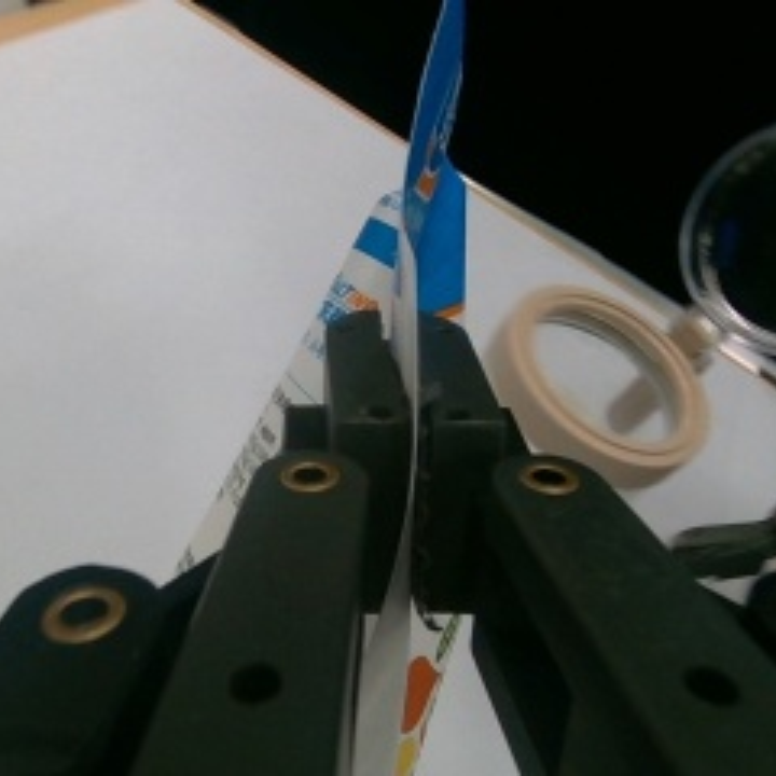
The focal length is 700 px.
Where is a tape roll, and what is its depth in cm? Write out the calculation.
Position in the image: (632, 460)
Edges: (499, 336), (704, 438)
Span in pixels = √((704 - 499)² + (438 - 336)²) = 229 px
True span ≈ 7.8 cm
Distance from the camera = focal length × true span / span in pixels = 700 × 7.8 / 229 = 23.8 cm
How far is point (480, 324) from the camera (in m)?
0.381
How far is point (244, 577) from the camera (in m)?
0.063
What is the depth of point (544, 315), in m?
0.257
